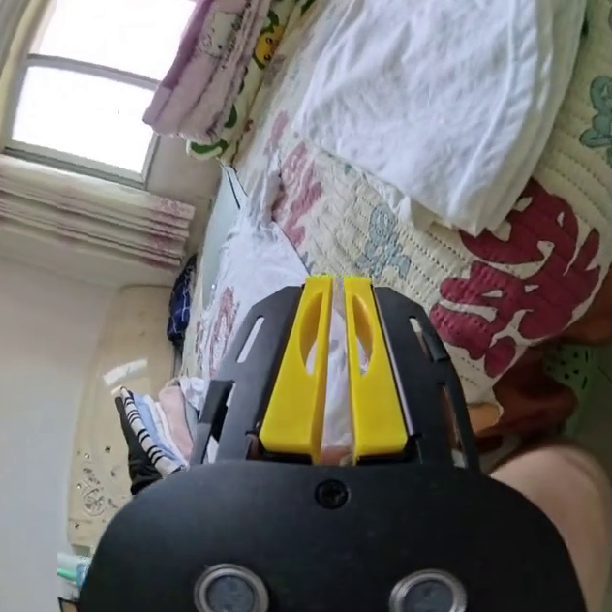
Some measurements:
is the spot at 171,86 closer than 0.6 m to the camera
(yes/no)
No.
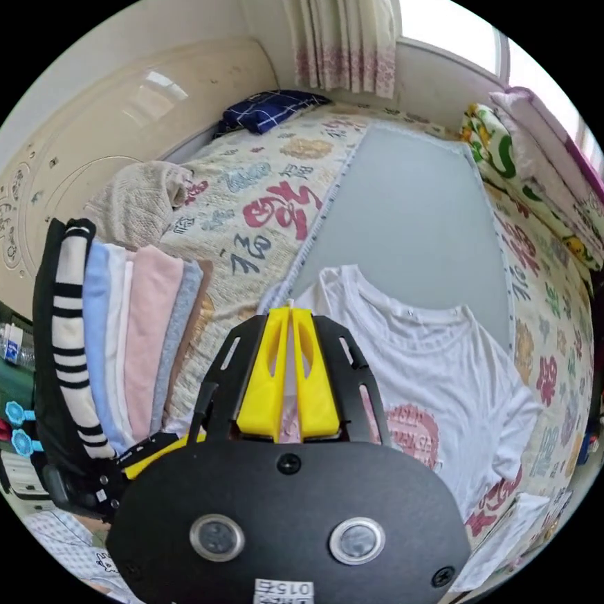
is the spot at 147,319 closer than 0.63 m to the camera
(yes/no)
Yes.
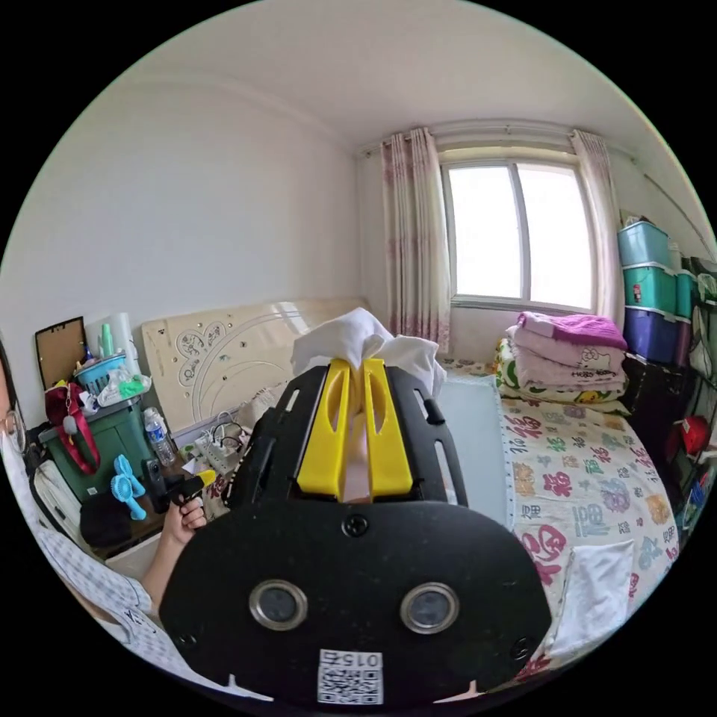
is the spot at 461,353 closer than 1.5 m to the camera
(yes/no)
No.
